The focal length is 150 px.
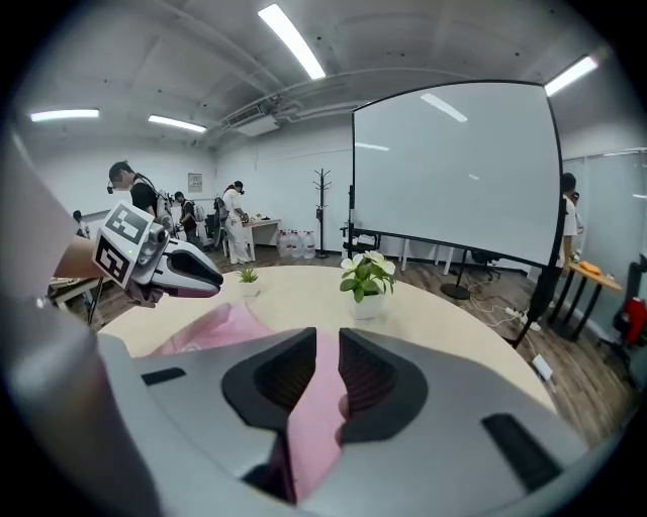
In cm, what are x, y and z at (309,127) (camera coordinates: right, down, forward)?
(-41.4, -270.0, 268.3)

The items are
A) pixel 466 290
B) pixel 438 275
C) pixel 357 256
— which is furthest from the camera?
pixel 438 275

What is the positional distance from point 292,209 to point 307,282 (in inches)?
119.67

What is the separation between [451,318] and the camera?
300 millimetres

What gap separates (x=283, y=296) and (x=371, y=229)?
0.77 metres

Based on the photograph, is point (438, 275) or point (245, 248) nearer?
point (438, 275)

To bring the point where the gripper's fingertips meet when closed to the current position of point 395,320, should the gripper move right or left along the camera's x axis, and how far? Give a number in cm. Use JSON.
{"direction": "right", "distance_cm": 15.9}

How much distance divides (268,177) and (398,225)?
3463 millimetres

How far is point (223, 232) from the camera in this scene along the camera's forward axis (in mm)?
2390

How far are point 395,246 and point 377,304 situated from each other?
278.4 cm

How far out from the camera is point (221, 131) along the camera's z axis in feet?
8.70

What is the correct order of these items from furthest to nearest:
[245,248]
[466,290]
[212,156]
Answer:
[212,156], [245,248], [466,290]

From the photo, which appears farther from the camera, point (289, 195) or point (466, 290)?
point (289, 195)

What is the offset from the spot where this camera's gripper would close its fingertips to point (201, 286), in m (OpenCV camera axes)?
(-0.183, -0.005, 0.079)

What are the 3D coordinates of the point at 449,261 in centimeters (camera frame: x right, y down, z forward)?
(195.7, 10.9, 211.4)

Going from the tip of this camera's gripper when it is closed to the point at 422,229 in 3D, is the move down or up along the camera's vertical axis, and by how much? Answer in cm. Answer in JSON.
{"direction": "up", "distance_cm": 18.9}

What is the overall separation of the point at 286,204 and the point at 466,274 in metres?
3.84

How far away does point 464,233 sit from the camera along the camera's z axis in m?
0.60

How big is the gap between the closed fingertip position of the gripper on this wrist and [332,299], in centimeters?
31.1

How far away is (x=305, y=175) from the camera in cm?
295.9

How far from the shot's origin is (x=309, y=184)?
2979mm

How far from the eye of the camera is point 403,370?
59mm

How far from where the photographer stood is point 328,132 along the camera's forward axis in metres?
2.60

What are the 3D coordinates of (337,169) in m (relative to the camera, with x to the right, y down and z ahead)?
(0.152, -1.657, 2.732)

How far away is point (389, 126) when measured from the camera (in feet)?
2.36

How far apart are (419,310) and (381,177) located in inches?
31.90

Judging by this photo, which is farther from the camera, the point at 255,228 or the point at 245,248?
the point at 255,228
